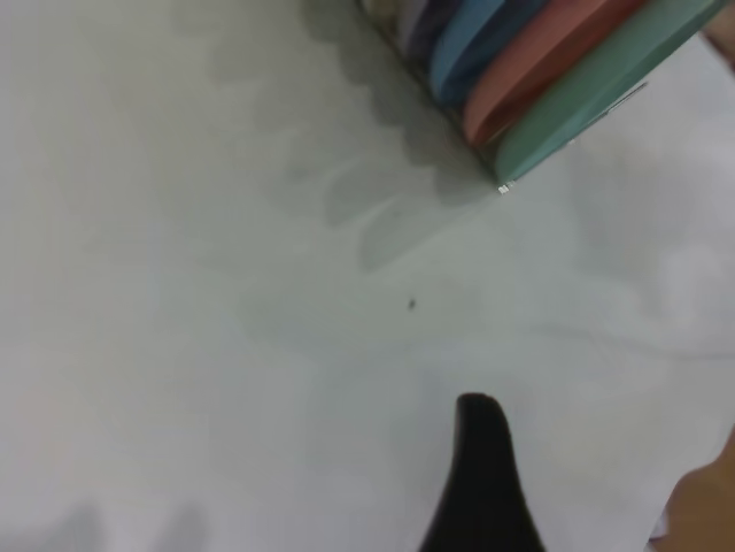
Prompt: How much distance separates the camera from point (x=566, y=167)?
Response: I'd say 23.8 inches.

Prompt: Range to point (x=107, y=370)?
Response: Point (x=107, y=370) sits about 14.8 inches away.

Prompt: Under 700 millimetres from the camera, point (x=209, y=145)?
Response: Yep.

